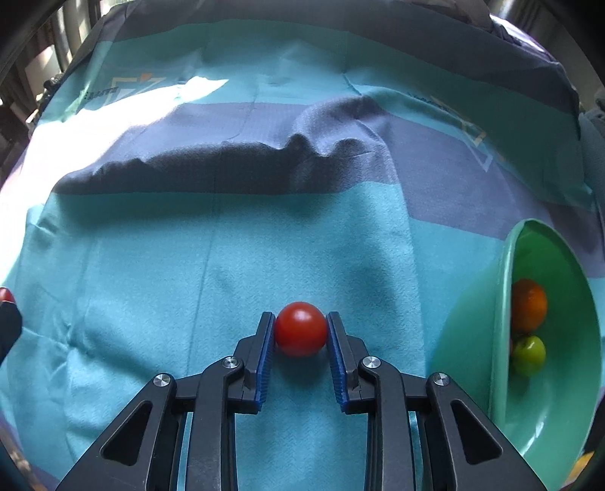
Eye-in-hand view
the green bowl seen at (x=473, y=340) distance to camera	7.5 cm.
the spot at pixel (x=334, y=225) to the green bowl seen at (x=473, y=340) dist	10.3 cm.
distance from camera to the spot at pixel (x=232, y=402)	6.4 cm.
the spot at pixel (x=323, y=357)-the spot at pixel (x=378, y=118) closer to camera	The spot at pixel (x=323, y=357).
true distance the spot at pixel (x=232, y=402) to the spot at pixel (x=473, y=244)	20.8 cm.
the spot at pixel (x=401, y=315) to the spot at pixel (x=378, y=118) straight line	22.2 cm.
distance from the spot at pixel (x=323, y=357) to the spot at pixel (x=217, y=147)	14.7 cm.
the spot at pixel (x=401, y=315) camera distance	10.1 cm.
